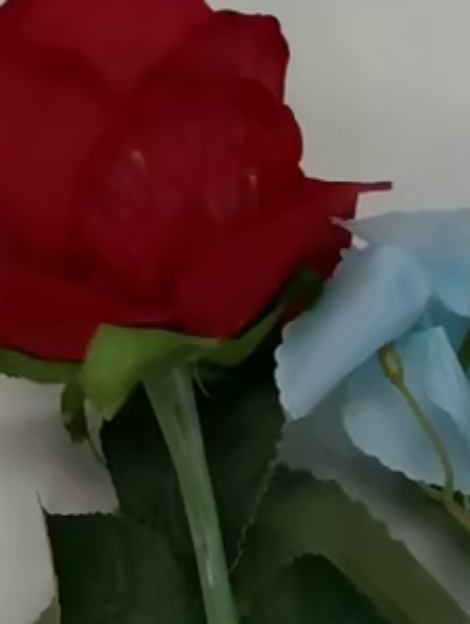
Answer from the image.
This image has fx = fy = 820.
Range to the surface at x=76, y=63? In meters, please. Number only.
0.125

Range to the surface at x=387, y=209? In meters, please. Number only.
0.202

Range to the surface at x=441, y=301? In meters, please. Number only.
0.156

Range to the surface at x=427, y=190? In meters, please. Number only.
0.204

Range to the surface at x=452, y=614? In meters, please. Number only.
0.182

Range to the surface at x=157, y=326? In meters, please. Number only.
0.123

